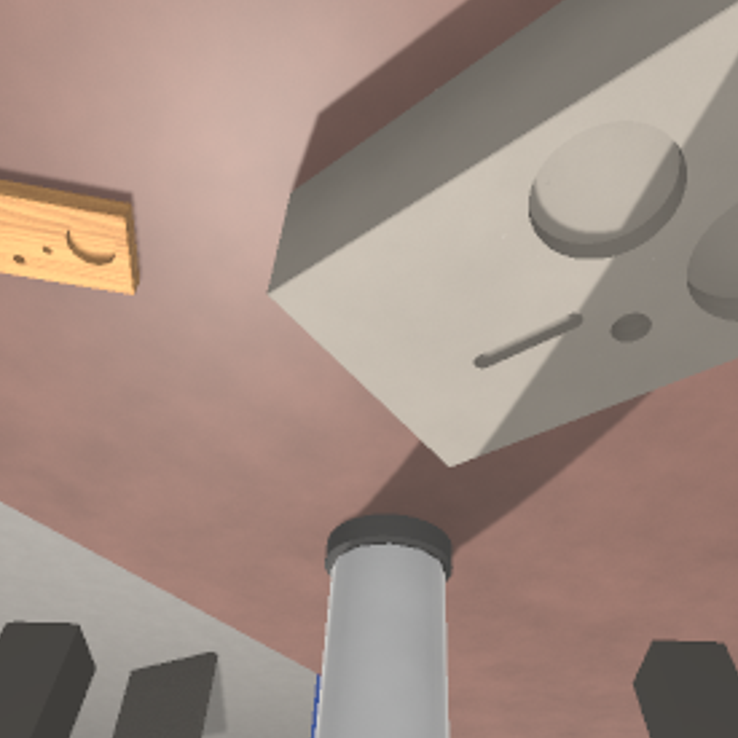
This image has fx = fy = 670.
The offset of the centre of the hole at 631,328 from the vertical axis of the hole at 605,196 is 0.054 meters.
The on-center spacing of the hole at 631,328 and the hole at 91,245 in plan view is 0.210 meters.
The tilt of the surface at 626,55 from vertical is 1 deg.
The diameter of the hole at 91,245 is 0.020 meters.
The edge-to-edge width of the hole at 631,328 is 0.013 meters.
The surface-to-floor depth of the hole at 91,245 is 0.004 meters.
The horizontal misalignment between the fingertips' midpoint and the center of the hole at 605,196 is 0.062 meters.
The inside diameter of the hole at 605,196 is 0.044 meters.
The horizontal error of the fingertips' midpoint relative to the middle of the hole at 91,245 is 0.143 meters.
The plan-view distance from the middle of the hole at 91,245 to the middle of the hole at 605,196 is 0.198 meters.
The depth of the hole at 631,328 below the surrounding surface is 0.010 meters.
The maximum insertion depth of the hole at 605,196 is 0.008 meters.
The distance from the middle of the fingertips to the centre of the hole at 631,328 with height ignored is 0.100 meters.
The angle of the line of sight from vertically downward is 45 deg.
